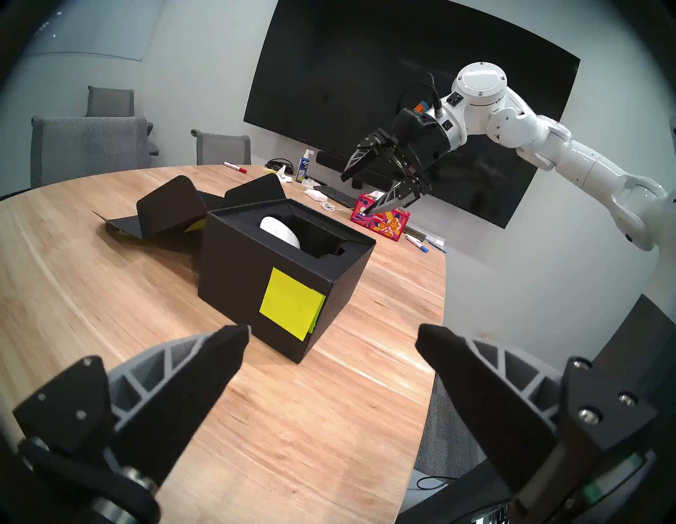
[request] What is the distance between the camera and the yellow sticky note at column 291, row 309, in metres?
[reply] 0.355 m
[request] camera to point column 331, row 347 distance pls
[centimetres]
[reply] 42.8 cm
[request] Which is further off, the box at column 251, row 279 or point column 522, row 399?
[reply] the box at column 251, row 279
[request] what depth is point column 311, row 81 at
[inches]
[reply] 53.2 in
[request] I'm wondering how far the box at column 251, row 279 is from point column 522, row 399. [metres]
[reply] 0.352 m
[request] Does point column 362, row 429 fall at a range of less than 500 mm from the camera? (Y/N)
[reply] Y
